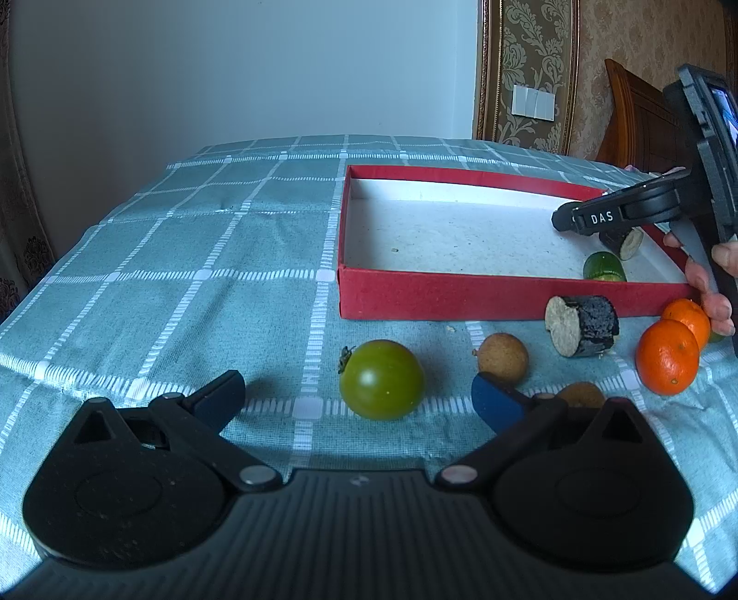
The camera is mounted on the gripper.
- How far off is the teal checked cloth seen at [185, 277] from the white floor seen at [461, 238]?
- 21.5 centimeters
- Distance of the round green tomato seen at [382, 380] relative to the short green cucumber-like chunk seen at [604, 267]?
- 17.6 centimeters
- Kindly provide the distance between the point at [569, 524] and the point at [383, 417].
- 9.3 centimeters
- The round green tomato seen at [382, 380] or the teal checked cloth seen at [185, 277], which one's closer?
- The round green tomato
